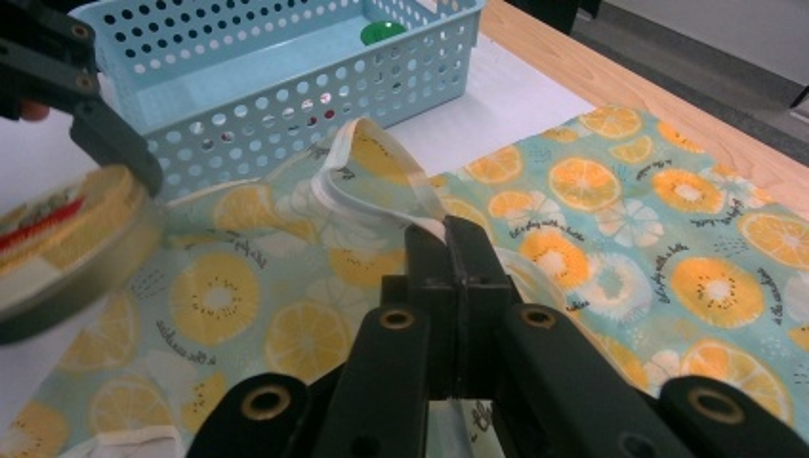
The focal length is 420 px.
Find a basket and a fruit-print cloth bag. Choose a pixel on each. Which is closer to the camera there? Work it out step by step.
Basket: at (239, 75), depth ≈ 41.8 cm
Fruit-print cloth bag: at (670, 249), depth ≈ 26.3 cm
Comparison: 26.3 < 41.8
Answer: fruit-print cloth bag
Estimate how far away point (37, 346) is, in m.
0.254
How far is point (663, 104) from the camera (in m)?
0.387
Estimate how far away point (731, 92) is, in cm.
134.1
